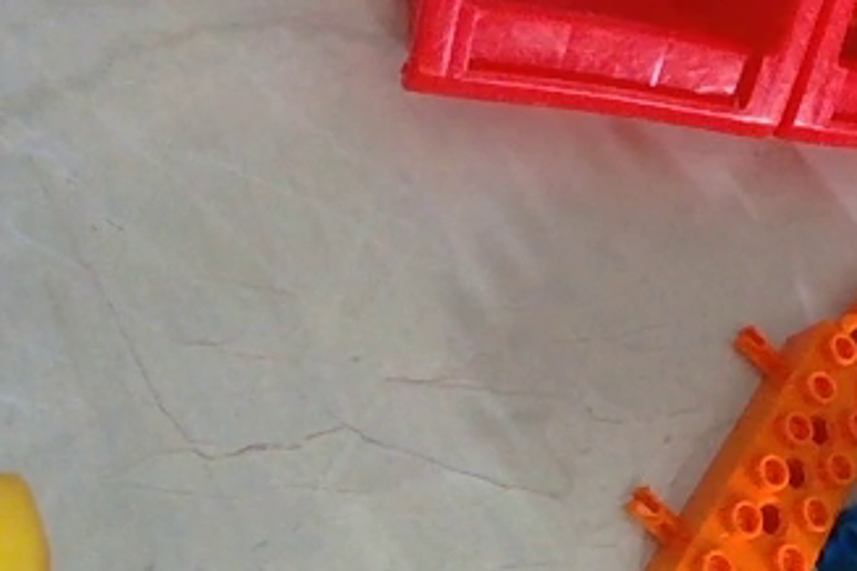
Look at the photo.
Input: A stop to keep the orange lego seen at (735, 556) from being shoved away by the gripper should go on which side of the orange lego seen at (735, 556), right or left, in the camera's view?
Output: Right.
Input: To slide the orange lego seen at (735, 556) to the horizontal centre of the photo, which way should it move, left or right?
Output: Left.
